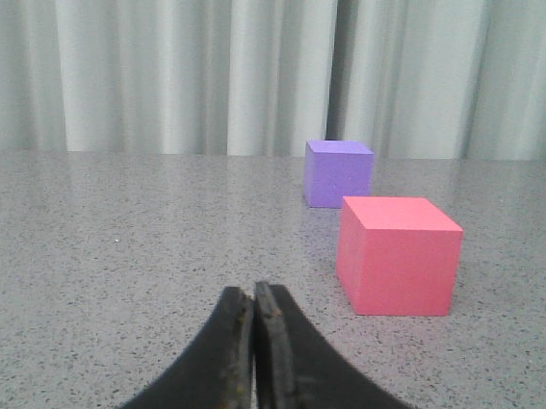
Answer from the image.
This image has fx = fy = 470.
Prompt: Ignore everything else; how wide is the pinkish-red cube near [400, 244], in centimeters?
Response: 8.3

